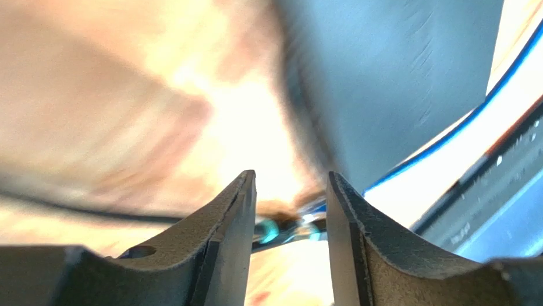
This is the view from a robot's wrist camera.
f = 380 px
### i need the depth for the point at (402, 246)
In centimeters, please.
7.8 centimeters

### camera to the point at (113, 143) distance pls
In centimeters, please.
14.9 centimeters

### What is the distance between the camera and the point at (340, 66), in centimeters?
17.5 centimeters

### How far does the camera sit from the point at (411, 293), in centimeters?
4.6 centimeters

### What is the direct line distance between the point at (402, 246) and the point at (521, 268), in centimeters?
4.8 centimeters

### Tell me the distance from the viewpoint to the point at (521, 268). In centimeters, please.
3.1 centimeters

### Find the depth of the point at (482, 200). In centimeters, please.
38.8 centimeters

